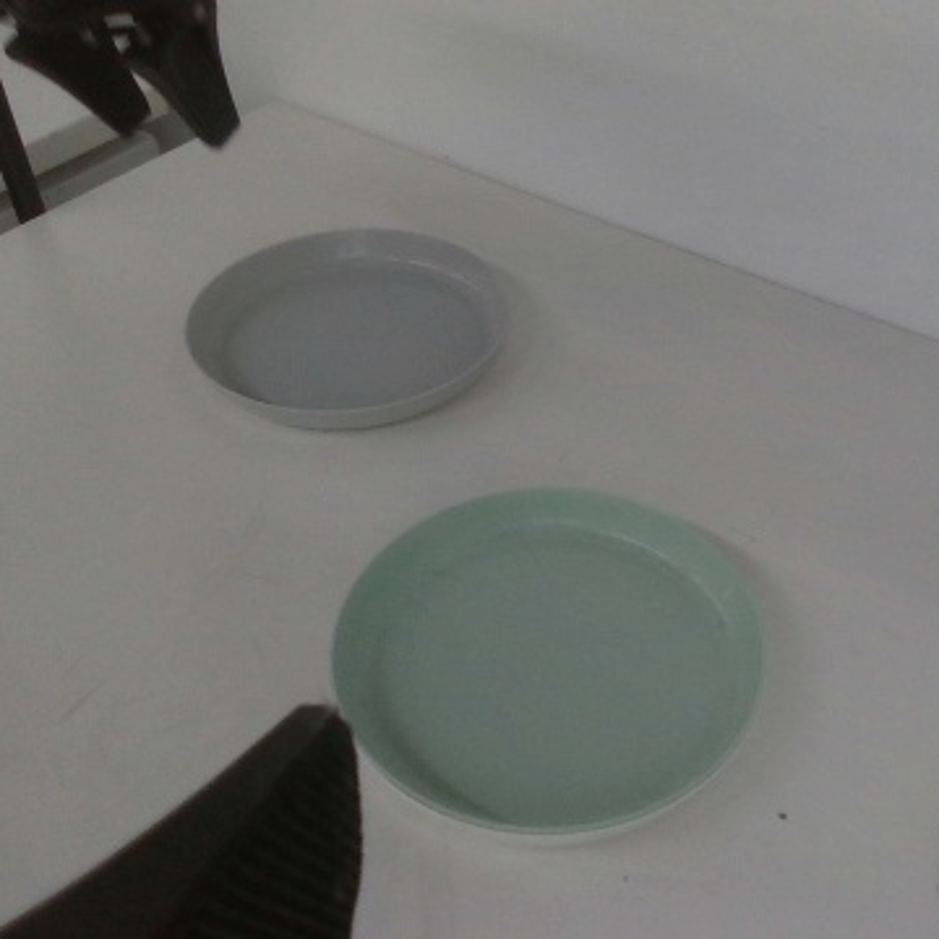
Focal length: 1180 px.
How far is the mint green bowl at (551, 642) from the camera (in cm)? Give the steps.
Real size ≈ 18.3 cm
Edge pixels: (335, 665), (760, 665)
Size in pixels = 760 − 335 = 425 px
Distance from the camera = focal length × real size / size in pixels = 1180 × 18.3 / 425 = 50.8 cm
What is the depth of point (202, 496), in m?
0.605
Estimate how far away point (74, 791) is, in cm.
47.6
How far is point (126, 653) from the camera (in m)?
0.529
